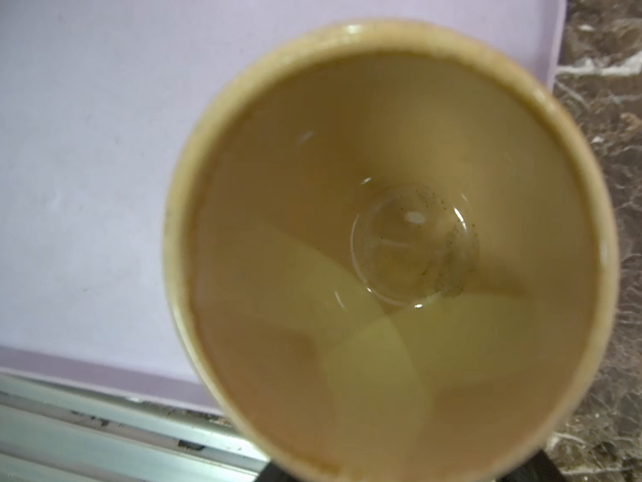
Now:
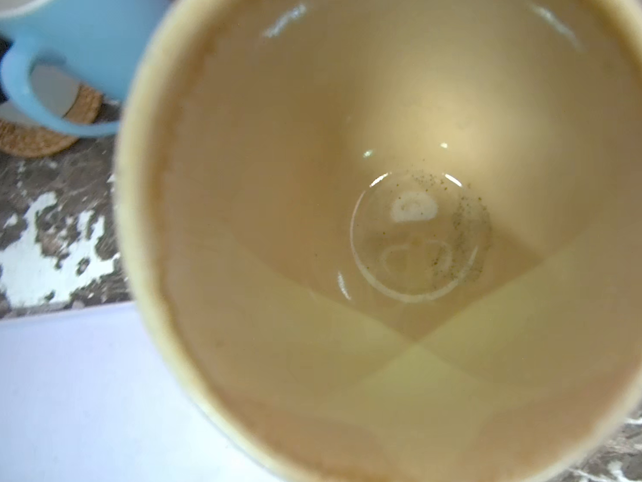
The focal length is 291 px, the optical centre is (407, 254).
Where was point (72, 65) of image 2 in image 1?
out of view
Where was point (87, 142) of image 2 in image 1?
out of view
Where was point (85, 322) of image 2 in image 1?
out of view
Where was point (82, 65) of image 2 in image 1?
out of view
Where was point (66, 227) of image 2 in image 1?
out of view
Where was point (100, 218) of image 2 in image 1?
out of view
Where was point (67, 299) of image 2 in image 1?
out of view
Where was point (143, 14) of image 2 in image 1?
out of view
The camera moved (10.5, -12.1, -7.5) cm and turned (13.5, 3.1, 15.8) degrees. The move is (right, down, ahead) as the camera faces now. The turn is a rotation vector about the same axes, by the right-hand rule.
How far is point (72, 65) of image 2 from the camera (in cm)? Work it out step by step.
Match in image 1: out of view, so can't triangulate
Estimated depth ≈ 16.6 cm
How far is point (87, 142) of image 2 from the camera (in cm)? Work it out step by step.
Match in image 1: out of view, so can't triangulate
Estimated depth ≈ 24.8 cm
